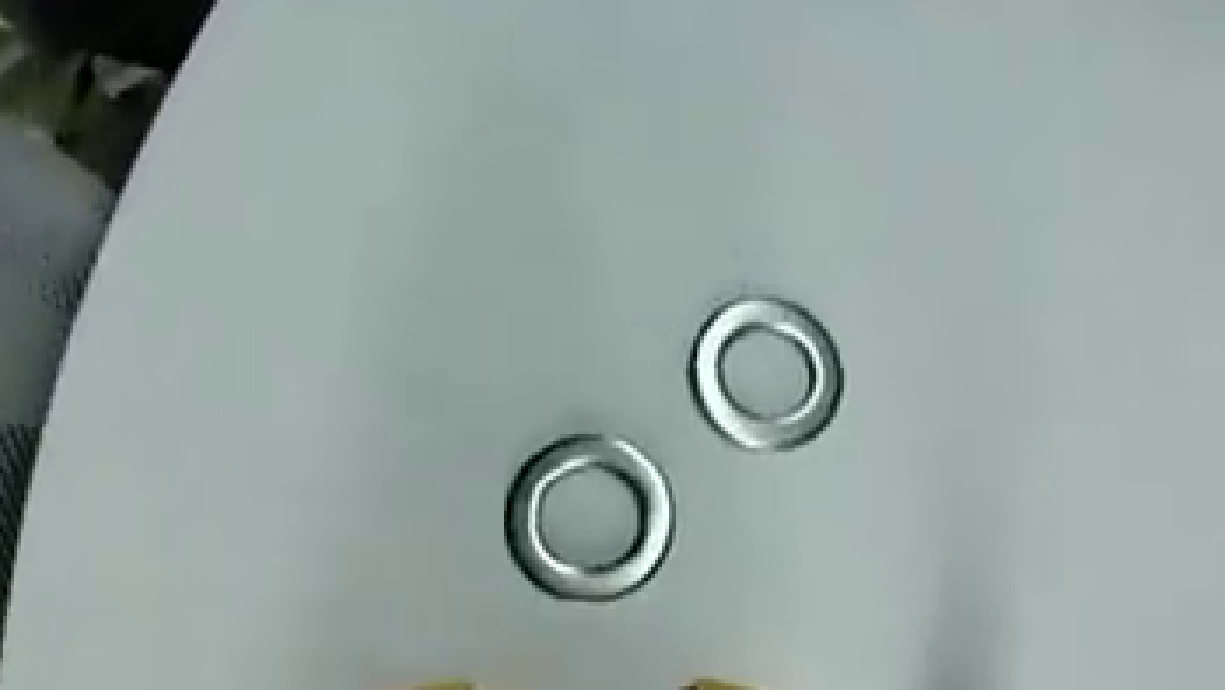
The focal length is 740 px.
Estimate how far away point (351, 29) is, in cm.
21.3
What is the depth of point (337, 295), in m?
0.18
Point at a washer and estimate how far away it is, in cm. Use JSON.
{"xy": [554, 576], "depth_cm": 15.5}
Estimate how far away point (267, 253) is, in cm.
18.5
